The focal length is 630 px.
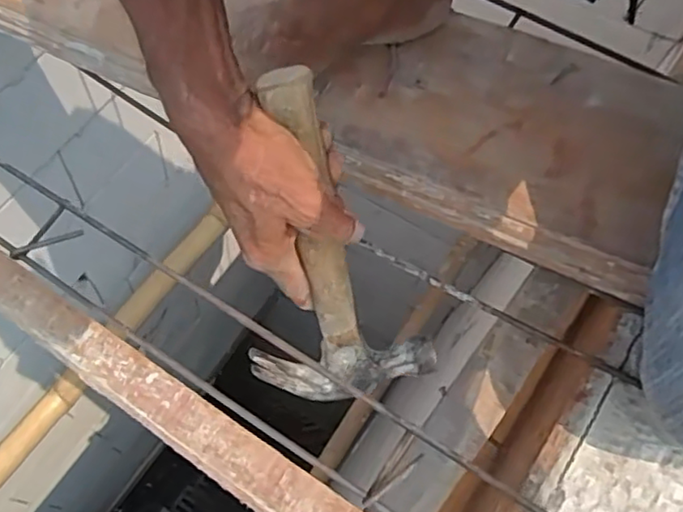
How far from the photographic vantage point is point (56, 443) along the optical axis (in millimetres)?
1901

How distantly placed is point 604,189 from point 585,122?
0.056 m

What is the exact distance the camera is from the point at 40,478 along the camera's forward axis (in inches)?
75.87

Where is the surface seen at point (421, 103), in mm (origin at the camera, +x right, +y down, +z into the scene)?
(55, -114, 496)

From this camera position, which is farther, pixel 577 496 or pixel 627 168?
pixel 627 168

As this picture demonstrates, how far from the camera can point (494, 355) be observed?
19.04 inches

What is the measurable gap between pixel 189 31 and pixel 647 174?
13.01 inches

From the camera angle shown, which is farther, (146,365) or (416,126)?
(416,126)

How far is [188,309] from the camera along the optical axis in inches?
97.22

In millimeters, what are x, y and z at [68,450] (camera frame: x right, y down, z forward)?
(-955, 679, 2020)

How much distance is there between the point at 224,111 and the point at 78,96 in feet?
2.936

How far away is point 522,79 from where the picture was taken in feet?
1.687

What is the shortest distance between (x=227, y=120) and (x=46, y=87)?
0.841 metres

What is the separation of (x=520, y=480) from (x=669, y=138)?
0.259 metres

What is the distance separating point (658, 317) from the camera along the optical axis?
37.8cm

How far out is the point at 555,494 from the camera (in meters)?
0.406

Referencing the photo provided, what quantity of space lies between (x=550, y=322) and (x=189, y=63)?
0.331 meters

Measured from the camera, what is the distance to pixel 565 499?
1.335ft

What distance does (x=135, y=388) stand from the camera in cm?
42.7

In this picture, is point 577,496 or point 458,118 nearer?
point 577,496

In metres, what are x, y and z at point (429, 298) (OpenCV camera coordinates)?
(0.215, 0.116, 1.714)
